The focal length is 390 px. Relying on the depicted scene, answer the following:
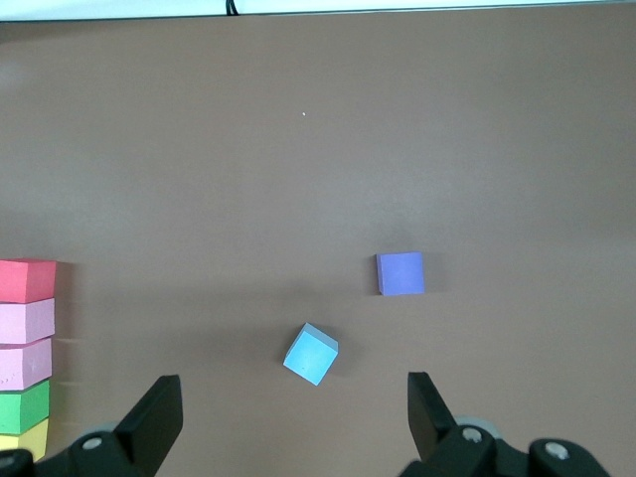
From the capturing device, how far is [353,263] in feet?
2.028

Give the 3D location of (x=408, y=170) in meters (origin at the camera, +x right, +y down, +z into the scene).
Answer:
(0.142, -0.111, 0.615)

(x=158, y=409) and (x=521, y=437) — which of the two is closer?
(x=158, y=409)

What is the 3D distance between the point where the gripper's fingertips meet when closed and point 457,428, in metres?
0.075

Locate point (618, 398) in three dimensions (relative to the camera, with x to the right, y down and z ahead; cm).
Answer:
(47.3, 25.2, 60.4)

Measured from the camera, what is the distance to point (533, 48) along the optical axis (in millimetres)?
608

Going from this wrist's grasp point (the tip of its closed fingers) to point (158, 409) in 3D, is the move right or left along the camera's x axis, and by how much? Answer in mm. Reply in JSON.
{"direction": "left", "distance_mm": 43}

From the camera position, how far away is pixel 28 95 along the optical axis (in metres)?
0.635

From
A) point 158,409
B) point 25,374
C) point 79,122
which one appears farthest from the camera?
point 79,122

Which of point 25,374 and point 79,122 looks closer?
point 25,374

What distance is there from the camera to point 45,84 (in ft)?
2.080

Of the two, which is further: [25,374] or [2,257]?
[2,257]

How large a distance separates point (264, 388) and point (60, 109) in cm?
57.1

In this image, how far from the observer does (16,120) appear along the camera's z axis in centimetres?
63.5

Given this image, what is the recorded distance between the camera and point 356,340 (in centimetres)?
61.8

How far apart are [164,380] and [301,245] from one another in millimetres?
482

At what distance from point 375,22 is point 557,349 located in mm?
601

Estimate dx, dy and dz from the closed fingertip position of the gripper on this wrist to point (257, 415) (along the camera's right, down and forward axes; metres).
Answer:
(-0.091, 0.226, 0.459)

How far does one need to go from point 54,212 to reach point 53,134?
5.08 inches

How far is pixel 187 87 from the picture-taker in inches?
24.62

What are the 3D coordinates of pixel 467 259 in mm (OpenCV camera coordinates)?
(235, 32, 612)

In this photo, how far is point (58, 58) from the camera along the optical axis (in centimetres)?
63.4

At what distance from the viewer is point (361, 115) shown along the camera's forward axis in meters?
0.617

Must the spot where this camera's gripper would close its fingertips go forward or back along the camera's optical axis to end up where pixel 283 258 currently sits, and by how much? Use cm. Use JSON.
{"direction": "forward", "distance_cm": 45.8}

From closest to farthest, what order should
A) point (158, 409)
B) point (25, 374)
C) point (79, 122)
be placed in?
point (158, 409), point (25, 374), point (79, 122)

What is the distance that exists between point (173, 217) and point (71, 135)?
221mm

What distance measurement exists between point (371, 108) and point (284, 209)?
8.37 inches
